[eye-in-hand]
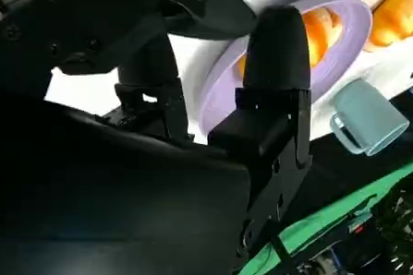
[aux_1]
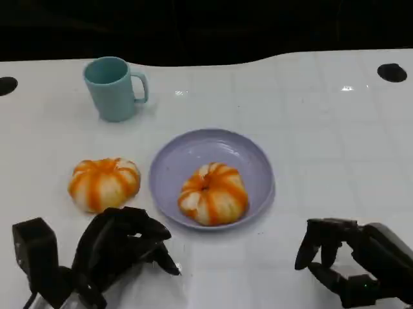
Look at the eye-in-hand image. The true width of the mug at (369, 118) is 11.1 centimeters.
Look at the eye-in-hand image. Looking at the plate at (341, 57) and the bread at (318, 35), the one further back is the plate.
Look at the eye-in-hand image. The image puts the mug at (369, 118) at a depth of 51.0 centimeters.
